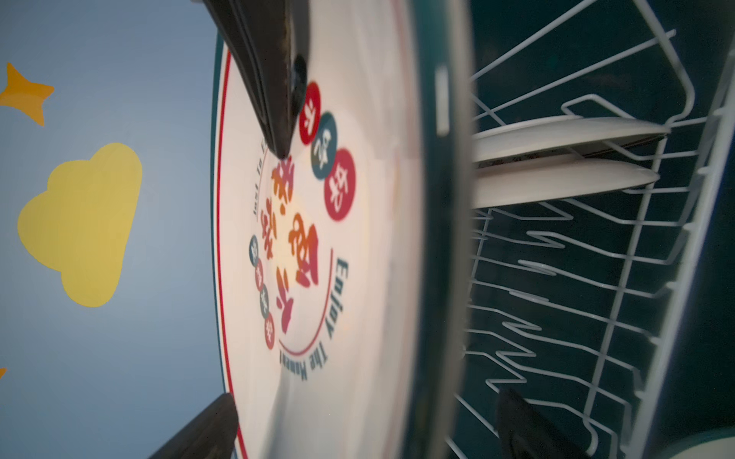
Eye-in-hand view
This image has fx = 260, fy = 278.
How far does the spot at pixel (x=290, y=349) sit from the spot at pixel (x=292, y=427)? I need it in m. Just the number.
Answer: 0.027
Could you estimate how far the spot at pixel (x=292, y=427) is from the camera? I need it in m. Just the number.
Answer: 0.100
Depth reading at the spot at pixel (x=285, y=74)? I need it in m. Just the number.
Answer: 0.086
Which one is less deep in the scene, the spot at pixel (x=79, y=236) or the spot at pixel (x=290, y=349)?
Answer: spot at pixel (x=290, y=349)
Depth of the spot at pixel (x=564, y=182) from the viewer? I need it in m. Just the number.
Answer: 0.139
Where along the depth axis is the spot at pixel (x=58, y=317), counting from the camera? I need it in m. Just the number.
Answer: 0.403
